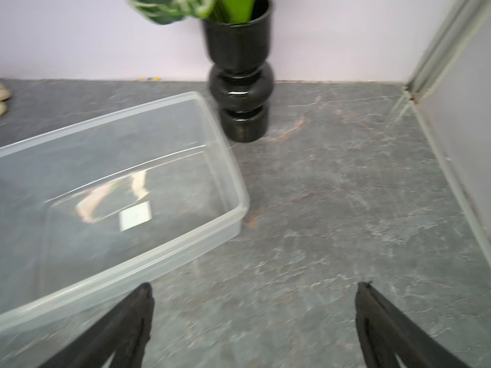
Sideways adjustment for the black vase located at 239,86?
Left by 0.019 meters
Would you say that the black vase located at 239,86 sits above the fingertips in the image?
Yes
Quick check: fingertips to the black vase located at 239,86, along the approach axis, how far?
0.247 meters
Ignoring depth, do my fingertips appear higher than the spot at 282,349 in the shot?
Yes
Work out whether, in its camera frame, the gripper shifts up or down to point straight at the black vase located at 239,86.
Up
